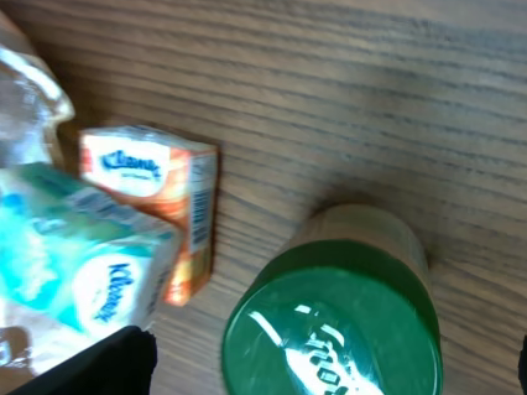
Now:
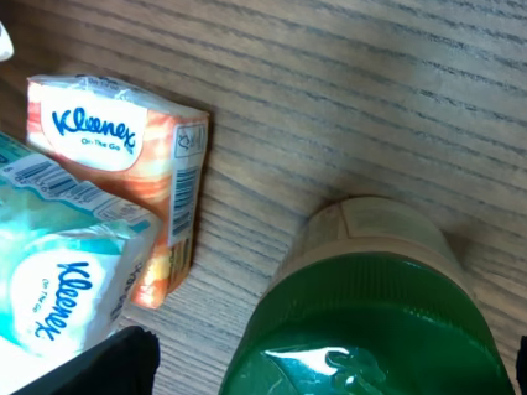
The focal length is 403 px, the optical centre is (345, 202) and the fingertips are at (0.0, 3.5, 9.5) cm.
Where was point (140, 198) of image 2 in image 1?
[166, 216]
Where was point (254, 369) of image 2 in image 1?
[244, 324]
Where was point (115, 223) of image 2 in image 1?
[148, 233]
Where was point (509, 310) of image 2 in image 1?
[480, 293]
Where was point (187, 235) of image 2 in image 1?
[205, 245]
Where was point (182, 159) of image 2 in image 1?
[197, 183]
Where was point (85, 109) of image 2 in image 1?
[124, 151]
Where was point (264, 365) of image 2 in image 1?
[250, 322]
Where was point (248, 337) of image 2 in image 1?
[240, 304]
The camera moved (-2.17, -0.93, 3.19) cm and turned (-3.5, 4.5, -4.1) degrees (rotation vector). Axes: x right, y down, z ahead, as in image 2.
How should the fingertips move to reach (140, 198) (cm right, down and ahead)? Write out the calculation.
Match in image 1: (166, 216)
Lens distortion: small
With the camera's turn undone = (166, 216) rotated by (3.5, -4.5, 4.1) degrees = (127, 177)
Disparity in y = 177 - 198 = -21 px
Pixels from centre = 177 - 202 = -25 px
Depth = (focal length * move down - pixels from centre * move ahead) / disparity = (403 * (-0.93) - (-25) * 3.19) / (-21) = (-374.79 - (-79.75)) / (-21) = -295.04 / (-21) = 14.0 cm
Right of the camera = (x - centre x) * depth / focal length = (140 - 345) * 14.0 / 403 = -7.1 cm
Down from the camera = (y - centre y) * depth / focal length = (198 - 202) * 14.0 / 403 = -0.1 cm
From the fingertips = (right, down, depth) - fingertips = (-7.1, -0.1, 14.0) - (0.0, 3.5, 9.5) = (-7.1, -3.6, 4.5) cm
Would closing now pinch that exact spot? no
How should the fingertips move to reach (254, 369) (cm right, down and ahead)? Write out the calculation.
Match in image 1: (244, 324)
Lens distortion: small
With the camera's turn undone = (244, 324) rotated by (3.5, -4.5, 4.1) degrees = (204, 291)
Disparity in y = 291 - 369 = -78 px
Pixels from centre = 291 - 202 = 89 px
Depth = (focal length * move down - pixels from centre * move ahead) / disparity = (403 * (-0.93) - 89 * 3.19) / (-78) = (-374.79 - 283.91) / (-78) = -658.7 / (-78) = 8.4 cm
Right of the camera = (x - centre x) * depth / focal length = (254 - 345) * 8.4 / 403 = -1.9 cm
Down from the camera = (y - centre y) * depth / focal length = (369 - 202) * 8.4 / 403 = 3.5 cm
From the fingertips = (right, down, depth) - fingertips = (-1.9, 3.5, 8.4) - (0.0, 3.5, 9.5) = (-1.9, 0.0, -1.1) cm
Would closing now pinch that exact spot? yes
